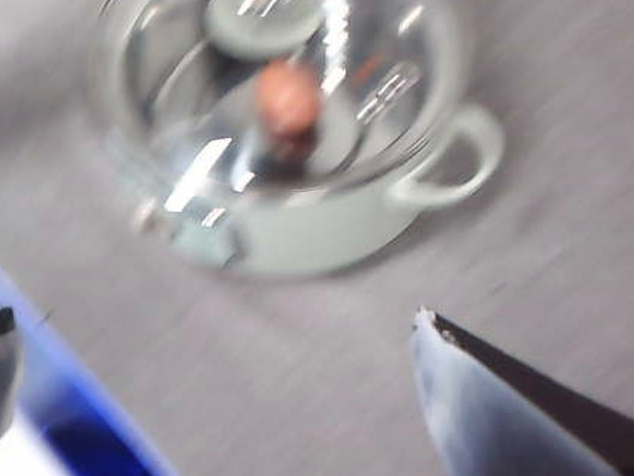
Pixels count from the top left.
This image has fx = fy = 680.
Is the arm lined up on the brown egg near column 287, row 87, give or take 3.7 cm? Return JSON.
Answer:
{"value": false}
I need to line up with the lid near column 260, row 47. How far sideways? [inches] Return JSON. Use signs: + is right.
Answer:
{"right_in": 1.0}
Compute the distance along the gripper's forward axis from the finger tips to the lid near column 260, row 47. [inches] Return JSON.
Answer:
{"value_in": 11.3}
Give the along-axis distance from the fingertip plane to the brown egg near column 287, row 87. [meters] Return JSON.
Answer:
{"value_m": 0.362}
